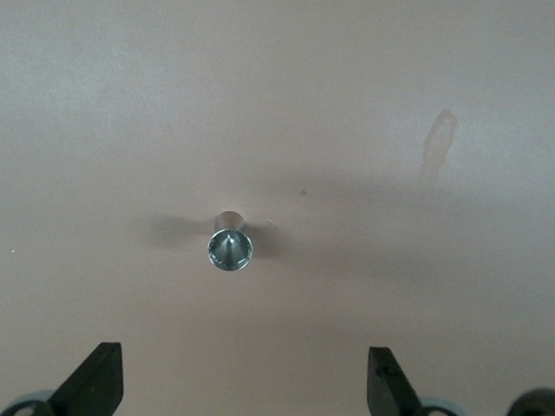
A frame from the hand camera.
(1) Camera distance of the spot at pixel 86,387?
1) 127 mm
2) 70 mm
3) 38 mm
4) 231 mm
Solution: 1)
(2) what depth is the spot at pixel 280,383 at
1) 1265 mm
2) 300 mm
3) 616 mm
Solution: 3)
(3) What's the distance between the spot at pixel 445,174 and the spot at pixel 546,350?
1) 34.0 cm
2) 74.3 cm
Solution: 1)
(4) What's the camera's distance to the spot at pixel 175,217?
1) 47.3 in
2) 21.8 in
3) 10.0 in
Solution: 2)
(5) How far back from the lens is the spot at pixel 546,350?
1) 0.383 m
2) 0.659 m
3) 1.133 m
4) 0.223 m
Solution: 2)
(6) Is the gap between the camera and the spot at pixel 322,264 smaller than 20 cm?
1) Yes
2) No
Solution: 2)
